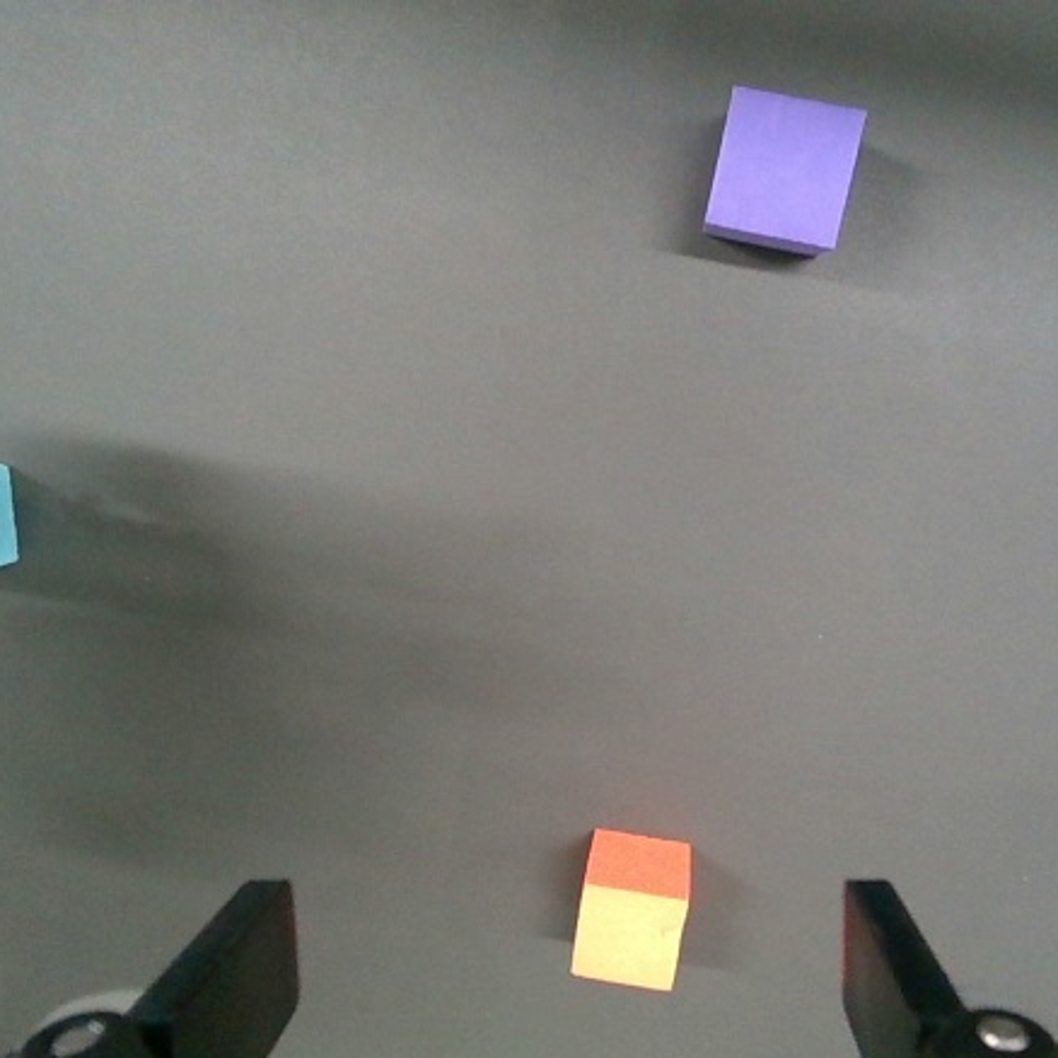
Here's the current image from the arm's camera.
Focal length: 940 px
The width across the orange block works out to 0.063 m.
